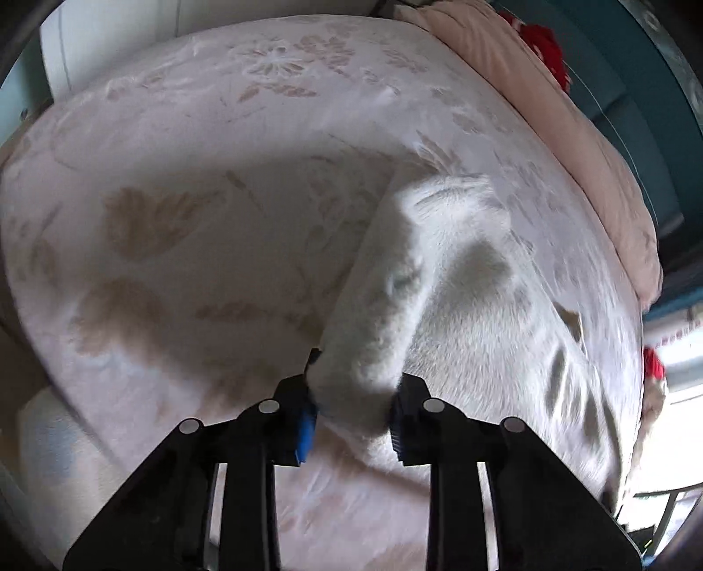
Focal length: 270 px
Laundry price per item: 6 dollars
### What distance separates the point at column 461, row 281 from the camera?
20.2 cm.

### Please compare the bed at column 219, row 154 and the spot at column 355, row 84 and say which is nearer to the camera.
The bed at column 219, row 154.

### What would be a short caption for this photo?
Gripper holding a pale cloth

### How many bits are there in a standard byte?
Eight bits

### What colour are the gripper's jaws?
The gripper's jaws are mostly black.

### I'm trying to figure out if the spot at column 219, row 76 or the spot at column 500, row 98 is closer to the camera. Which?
The spot at column 219, row 76.

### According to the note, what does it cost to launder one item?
6 dollars

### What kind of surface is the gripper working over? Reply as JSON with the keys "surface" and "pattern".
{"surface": "bed", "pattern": "floral and leafy"}

